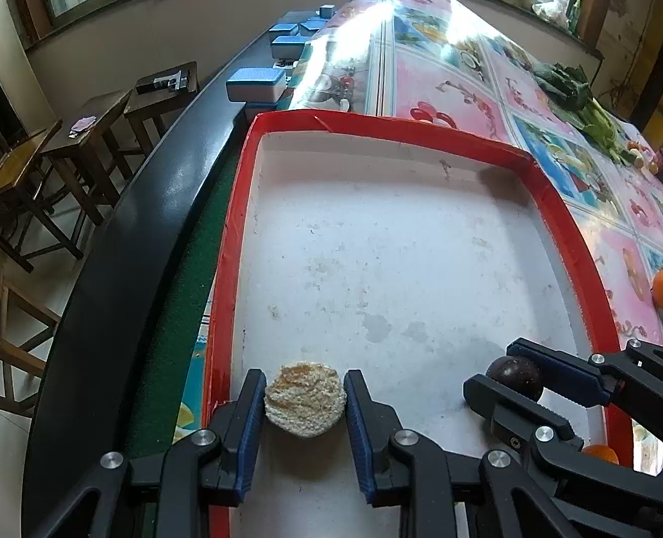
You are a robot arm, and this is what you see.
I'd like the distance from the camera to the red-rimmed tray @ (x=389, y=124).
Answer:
It's 18.1 cm away.
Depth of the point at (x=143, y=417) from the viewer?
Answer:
Maybe 11.4 cm.
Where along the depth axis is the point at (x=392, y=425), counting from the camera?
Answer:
Around 8.4 cm.
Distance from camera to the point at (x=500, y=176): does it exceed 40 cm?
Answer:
nope
